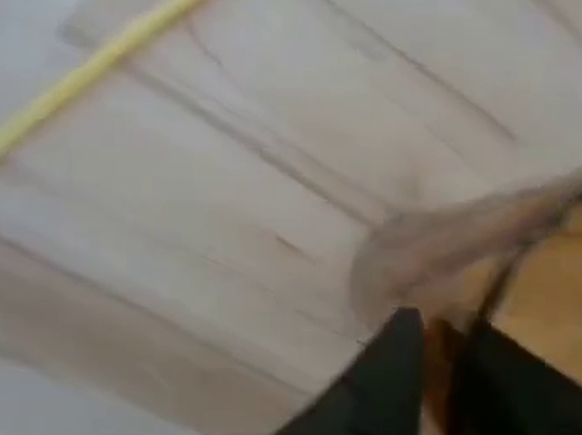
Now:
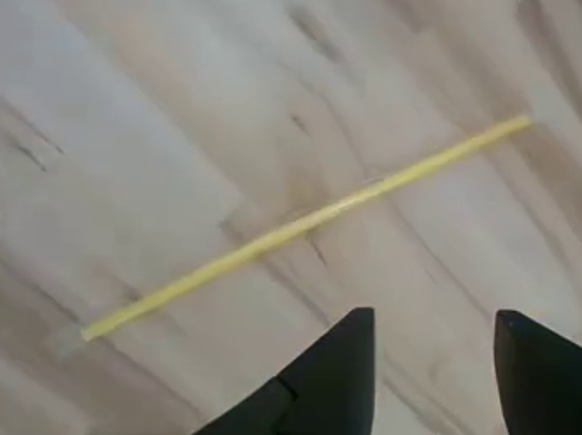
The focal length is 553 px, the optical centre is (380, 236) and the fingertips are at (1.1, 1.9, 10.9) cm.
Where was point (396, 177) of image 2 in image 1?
out of view
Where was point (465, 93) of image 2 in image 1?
out of view
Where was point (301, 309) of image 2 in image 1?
[193, 122]
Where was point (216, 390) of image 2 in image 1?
[98, 244]
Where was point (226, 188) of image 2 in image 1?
out of view
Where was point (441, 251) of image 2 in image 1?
[368, 14]
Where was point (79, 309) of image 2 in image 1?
out of view
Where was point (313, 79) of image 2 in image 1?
out of view
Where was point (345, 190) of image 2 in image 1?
out of view
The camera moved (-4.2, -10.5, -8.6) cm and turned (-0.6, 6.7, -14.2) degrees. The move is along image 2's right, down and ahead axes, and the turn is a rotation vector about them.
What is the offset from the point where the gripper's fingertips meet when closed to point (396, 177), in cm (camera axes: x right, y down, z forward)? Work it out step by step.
Same point in image 1: out of view, so can't triangulate
Depth ≈ 30.0 cm
Right of the camera = (x − centre x) × depth / focal length = (396 − 380) × 30.0 / 553 = 0.9 cm
Down from the camera = (y − centre y) × depth / focal length = (177 − 236) × 30.0 / 553 = -3.2 cm
Offset = (right, down, depth) − fingertips = (0.9, -3.2, 30.0) − (1.1, 1.9, 10.9) = (-0.2, -5.1, 19.1) cm
Between the fingers? no
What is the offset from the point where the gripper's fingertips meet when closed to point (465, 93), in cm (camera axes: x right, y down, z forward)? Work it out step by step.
Same point in image 1: out of view, so can't triangulate
Depth ≈ 30.6 cm
Right of the camera = (x − centre x) × depth / focal length = (465 − 380) × 30.6 / 553 = 4.7 cm
Down from the camera = (y − centre y) × depth / focal length = (93 − 236) × 30.6 / 553 = -7.9 cm
Offset = (right, down, depth) − fingertips = (4.7, -7.9, 30.6) − (1.1, 1.9, 10.9) = (3.6, -9.8, 19.7) cm
Between the fingers? no
